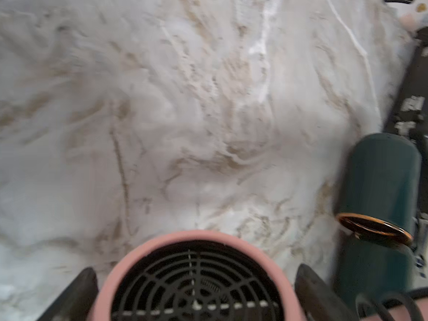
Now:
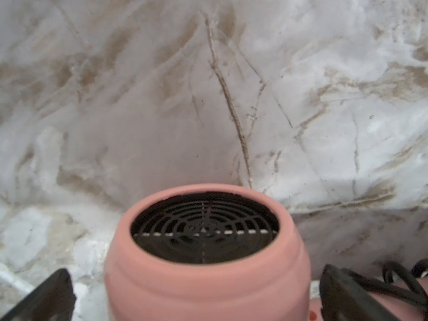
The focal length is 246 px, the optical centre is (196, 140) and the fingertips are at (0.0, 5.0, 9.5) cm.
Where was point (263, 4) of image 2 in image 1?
[148, 103]
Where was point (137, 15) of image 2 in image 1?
[61, 86]
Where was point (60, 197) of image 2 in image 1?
out of view
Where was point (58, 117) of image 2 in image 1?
out of view
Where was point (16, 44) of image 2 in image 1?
out of view
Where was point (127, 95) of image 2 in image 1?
[38, 140]
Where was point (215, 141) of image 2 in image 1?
[104, 186]
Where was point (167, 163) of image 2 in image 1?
[63, 199]
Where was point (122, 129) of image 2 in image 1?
[27, 166]
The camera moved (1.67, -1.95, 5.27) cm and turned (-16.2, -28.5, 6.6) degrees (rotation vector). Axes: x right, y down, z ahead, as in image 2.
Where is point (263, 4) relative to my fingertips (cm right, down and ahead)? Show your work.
Match in image 1: (148, 103)
Lens distortion: small, but non-square pixels can throw off triangulation
Depth ≈ 11.5 cm
Right of the camera ≈ 3.2 cm
Down from the camera ≈ -5.9 cm
From the fingertips = (right, down, depth) - fingertips = (3.2, -5.9, 11.5) - (0.0, 5.0, 9.5) = (3.2, -10.9, 2.0) cm
Between the fingers? no
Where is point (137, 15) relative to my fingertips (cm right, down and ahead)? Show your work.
Match in image 1: (61, 86)
Lens distortion: small
With the camera's turn undone = (61, 86) rotated by (16.2, 28.5, -6.6) degrees = (181, 28)
Shift in x = 181 - 137 = 44 px
Pixels from centre = 181 - 196 = -15 px
Depth = (focal length · move right - pixels from centre · move ahead) / shift = (246 · 1.67 - (-15) · 5.27) / 44 = (410.82 - (-79.05)) / 44 = 489.87 / 44 = 11.1 cm
Right of the camera ≈ -2.6 cm
Down from the camera ≈ -5.3 cm
From the fingertips = (right, down, depth) - fingertips = (-2.6, -5.3, 11.1) - (0.0, 5.0, 9.5) = (-2.6, -10.3, 1.6) cm
Between the fingers? no
